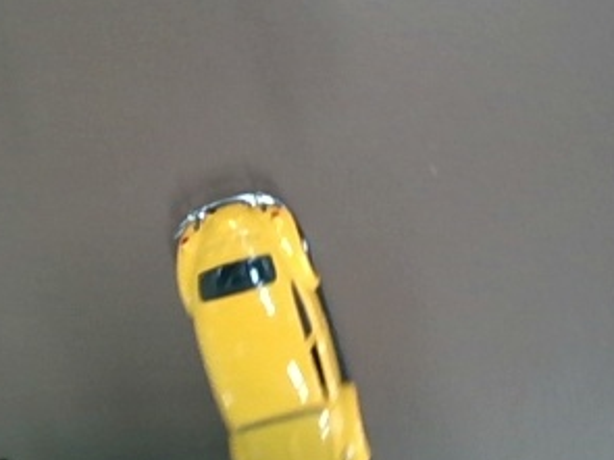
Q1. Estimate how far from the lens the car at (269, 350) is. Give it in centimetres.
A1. roughly 26.4 cm

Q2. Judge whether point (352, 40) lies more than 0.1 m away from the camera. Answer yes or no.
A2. yes

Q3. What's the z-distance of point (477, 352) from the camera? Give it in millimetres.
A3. roughly 294 mm

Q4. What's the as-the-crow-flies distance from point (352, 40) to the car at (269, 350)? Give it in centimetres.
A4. roughly 10.9 cm

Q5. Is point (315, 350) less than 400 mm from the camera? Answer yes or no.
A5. yes

